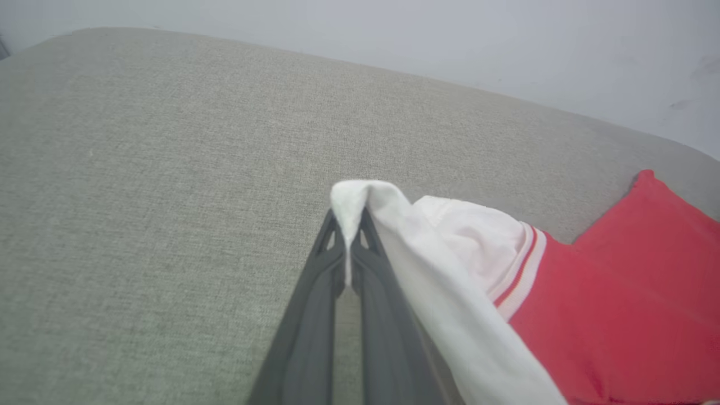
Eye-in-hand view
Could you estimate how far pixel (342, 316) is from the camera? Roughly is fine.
Approximately 14 cm.

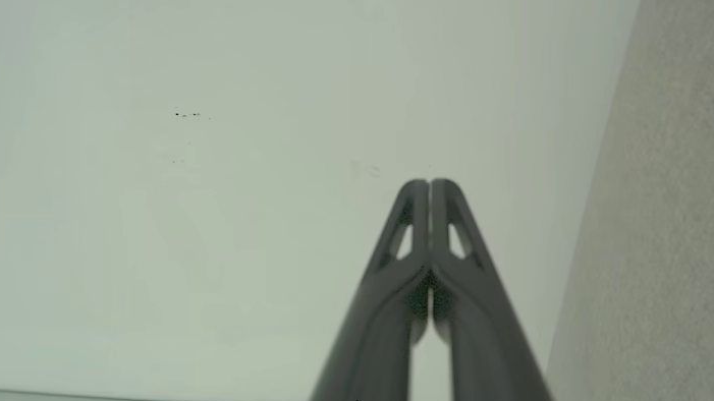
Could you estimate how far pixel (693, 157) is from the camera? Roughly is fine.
Approximately 24 cm.

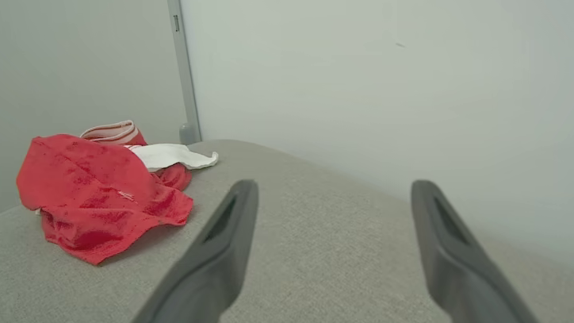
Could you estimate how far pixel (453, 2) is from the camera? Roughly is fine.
Approximately 50 cm.

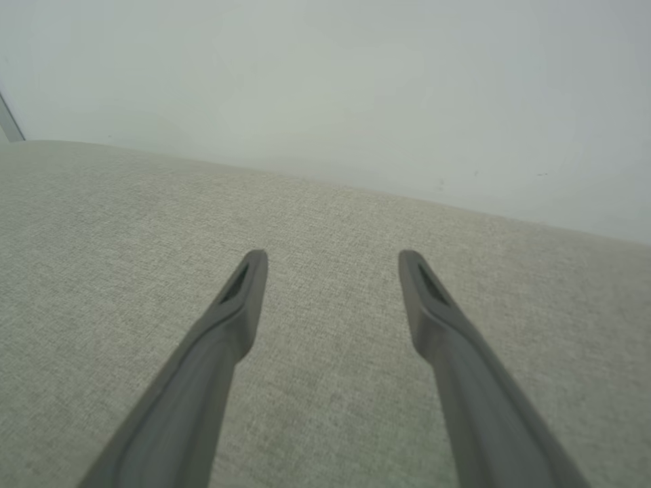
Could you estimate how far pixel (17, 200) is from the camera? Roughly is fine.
Approximately 29 cm.

